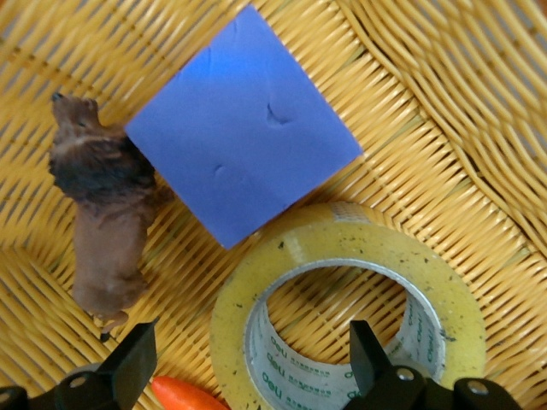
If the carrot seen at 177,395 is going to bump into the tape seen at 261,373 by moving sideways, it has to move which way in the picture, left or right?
right
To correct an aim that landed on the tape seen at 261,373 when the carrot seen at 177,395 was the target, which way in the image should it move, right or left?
left
